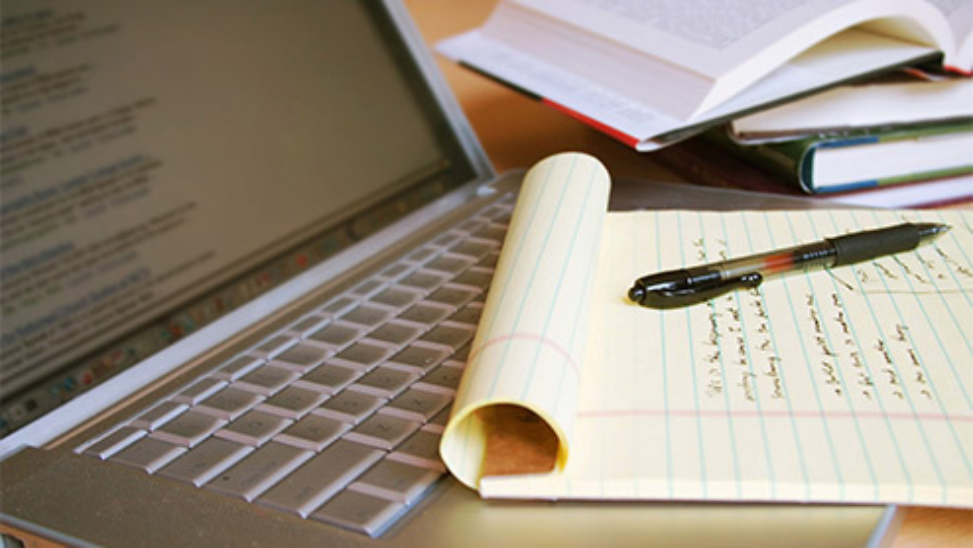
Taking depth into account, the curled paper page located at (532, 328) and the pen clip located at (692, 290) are 3.3 inches apart.
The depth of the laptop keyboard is 21.0 inches.
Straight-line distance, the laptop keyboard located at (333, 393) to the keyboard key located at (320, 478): 2.2 inches.
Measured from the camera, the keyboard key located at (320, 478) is 19.0 inches away.
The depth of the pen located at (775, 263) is 22.1 inches.
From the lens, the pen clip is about 21.4 inches away.
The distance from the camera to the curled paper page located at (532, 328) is 19.3 inches.
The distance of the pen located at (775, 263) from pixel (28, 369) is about 12.0 inches.
